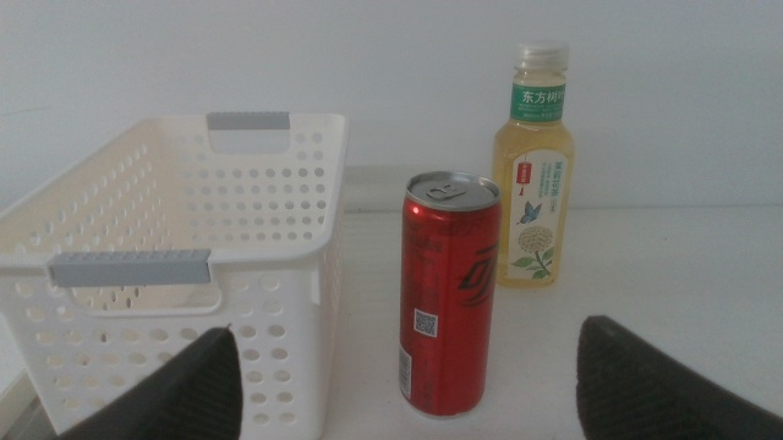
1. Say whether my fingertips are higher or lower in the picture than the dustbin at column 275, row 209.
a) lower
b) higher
a
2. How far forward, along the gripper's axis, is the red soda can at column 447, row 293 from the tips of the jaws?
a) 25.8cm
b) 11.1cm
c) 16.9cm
c
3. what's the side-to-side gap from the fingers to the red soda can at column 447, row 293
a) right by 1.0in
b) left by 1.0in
a
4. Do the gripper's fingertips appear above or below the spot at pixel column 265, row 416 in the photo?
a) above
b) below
a
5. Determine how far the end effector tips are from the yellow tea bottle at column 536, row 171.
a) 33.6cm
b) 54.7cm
a
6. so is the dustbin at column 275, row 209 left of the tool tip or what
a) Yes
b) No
a
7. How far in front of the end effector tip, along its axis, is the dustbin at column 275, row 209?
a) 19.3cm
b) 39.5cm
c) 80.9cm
b
